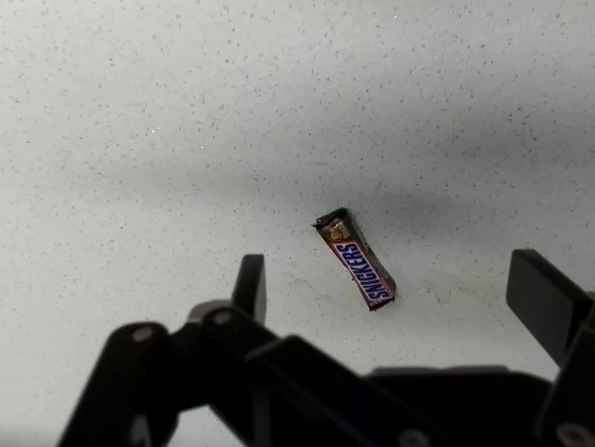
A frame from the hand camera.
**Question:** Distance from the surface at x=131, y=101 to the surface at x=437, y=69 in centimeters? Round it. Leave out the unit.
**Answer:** 27

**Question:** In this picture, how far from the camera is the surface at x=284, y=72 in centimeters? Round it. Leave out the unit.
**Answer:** 39

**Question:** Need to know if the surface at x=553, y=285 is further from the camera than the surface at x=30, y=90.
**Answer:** no

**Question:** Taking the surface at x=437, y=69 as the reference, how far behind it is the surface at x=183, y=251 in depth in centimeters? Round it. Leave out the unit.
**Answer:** 10

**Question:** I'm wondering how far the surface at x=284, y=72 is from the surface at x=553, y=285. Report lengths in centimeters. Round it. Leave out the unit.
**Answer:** 31

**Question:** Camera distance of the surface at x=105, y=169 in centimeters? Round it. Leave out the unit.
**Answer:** 44

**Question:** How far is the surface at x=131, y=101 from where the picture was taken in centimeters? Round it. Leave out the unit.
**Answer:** 41

